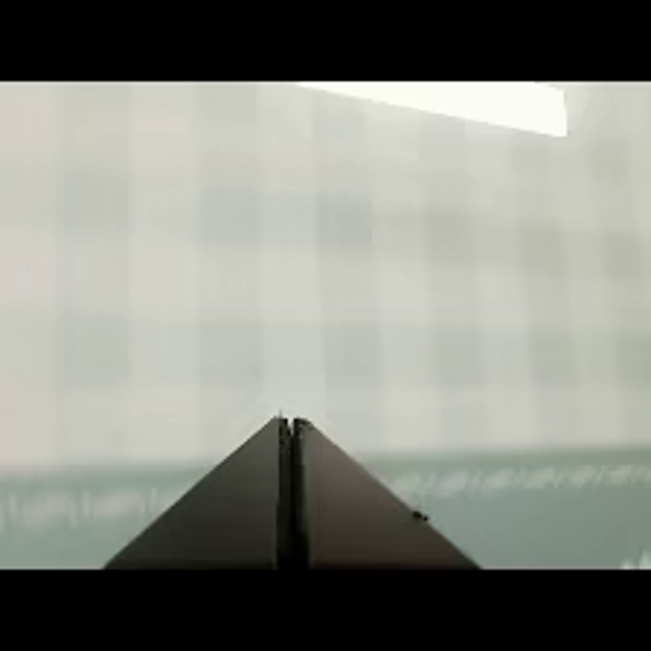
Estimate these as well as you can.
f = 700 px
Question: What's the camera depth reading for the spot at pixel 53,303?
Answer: Somewhere near 36.6 cm.

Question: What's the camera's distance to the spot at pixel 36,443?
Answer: It's 35.1 cm away.

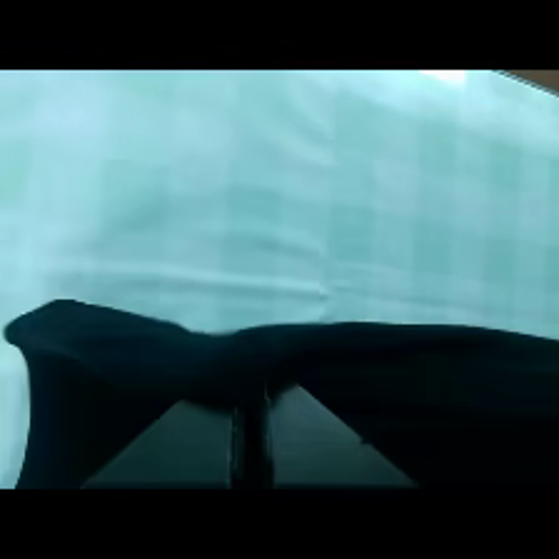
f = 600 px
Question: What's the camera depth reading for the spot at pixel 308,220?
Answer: Somewhere near 38.7 cm.

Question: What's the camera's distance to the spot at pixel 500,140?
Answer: It's 47.6 cm away.

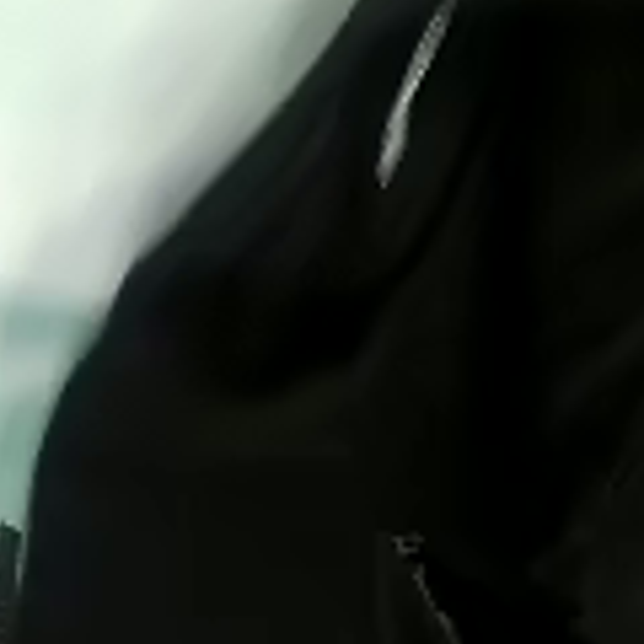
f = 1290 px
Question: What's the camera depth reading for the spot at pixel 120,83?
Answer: Somewhere near 25.6 cm.

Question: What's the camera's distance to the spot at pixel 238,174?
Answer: It's 28.1 cm away.

